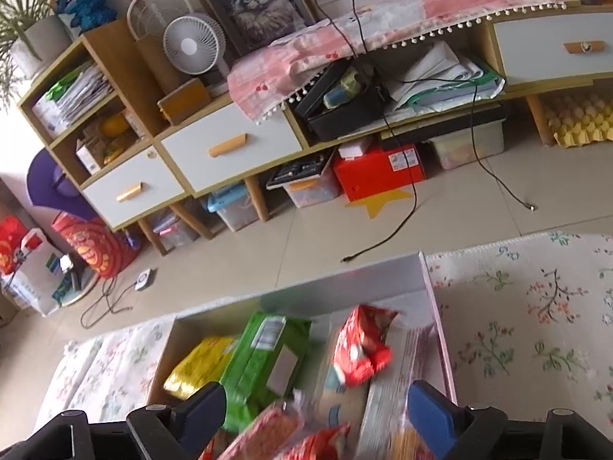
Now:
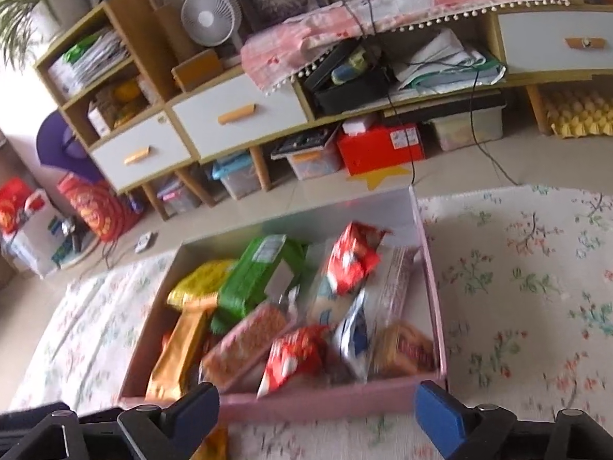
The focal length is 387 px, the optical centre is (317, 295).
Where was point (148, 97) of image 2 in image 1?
[137, 130]
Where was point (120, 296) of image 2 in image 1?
[118, 365]
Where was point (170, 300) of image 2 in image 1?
[168, 387]
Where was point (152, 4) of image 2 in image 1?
[133, 34]
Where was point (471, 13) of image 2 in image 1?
[465, 24]
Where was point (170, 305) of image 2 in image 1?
[169, 391]
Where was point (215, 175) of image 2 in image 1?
[211, 208]
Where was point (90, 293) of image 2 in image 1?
[88, 358]
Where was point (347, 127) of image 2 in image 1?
[343, 151]
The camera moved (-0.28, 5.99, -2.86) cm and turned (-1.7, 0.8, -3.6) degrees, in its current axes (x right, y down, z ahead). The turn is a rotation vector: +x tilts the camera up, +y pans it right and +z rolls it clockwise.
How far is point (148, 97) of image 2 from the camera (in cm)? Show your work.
In image 1: (137, 130)
Lens distortion: too large to triangulate
Depth ≈ 109.8 cm
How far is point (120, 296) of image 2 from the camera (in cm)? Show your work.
In image 1: (118, 365)
Lens distortion: too large to triangulate
Depth ≈ 47.4 cm
